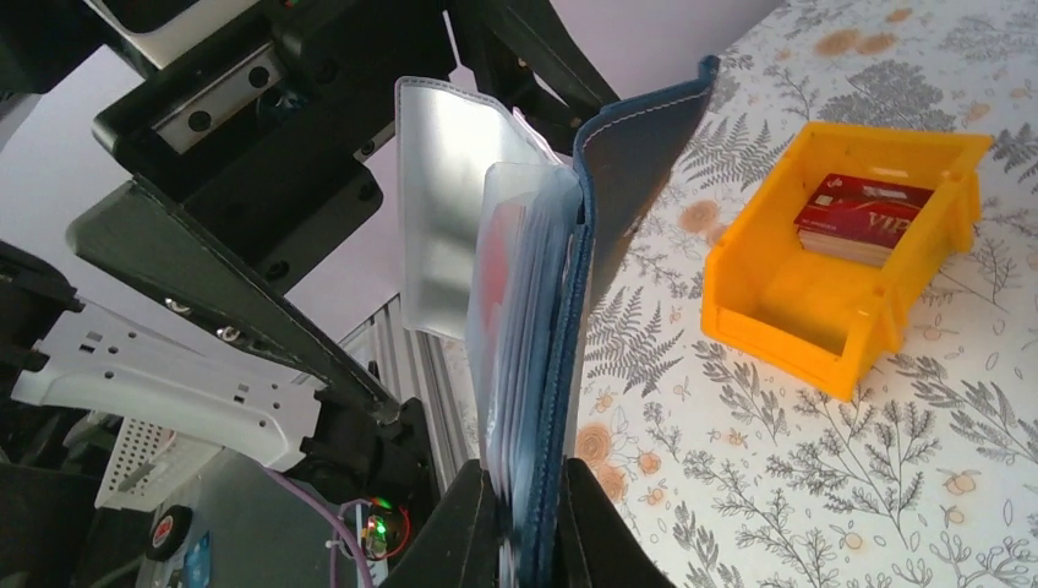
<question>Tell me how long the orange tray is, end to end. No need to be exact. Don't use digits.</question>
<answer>eighteen centimetres</answer>
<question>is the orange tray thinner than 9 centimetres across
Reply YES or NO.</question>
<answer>NO</answer>
